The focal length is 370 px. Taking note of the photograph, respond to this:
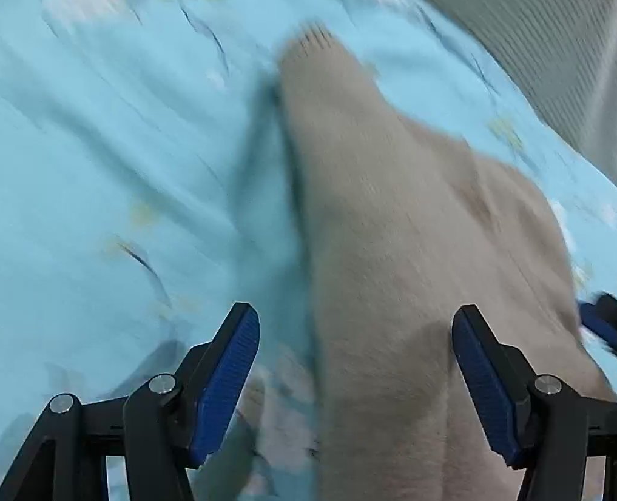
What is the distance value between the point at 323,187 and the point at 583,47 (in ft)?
1.597

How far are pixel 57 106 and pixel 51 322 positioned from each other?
0.096 metres

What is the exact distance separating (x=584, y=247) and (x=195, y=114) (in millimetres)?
524

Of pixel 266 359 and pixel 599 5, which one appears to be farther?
pixel 599 5

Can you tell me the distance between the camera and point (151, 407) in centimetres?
7.1

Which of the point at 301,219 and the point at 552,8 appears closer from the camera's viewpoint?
the point at 301,219

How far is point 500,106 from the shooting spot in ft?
1.218

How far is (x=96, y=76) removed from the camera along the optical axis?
0.150m

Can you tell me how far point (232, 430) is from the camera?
13.5cm

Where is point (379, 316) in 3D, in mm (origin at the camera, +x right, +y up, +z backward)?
(25, -24, -131)

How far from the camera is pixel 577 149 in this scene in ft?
1.765

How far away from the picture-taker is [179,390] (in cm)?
7.7

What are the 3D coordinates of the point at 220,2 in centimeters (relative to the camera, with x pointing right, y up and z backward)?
(-6.7, 16.9, -21.5)

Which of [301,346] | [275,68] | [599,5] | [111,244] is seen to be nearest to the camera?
[111,244]

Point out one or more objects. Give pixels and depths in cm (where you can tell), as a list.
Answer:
- beige knitted garment (412, 267)
- light blue flowered bedsheet (60, 170): 12.8 cm

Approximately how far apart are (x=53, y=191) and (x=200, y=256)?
2.72 inches

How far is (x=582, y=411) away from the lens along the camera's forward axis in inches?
2.32

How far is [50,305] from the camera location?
0.110 m
